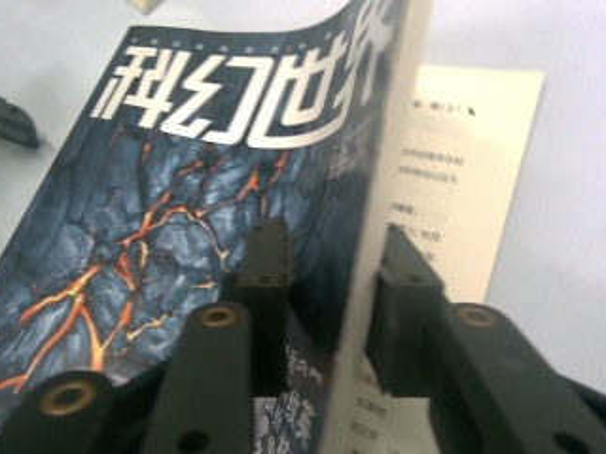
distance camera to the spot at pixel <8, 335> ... 173mm
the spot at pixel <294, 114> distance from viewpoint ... 174mm
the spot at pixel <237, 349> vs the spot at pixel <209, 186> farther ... the spot at pixel <209, 186>
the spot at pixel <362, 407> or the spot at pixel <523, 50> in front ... the spot at pixel <362, 407>
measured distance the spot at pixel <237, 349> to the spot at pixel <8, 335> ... 165mm
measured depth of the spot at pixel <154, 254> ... 168mm
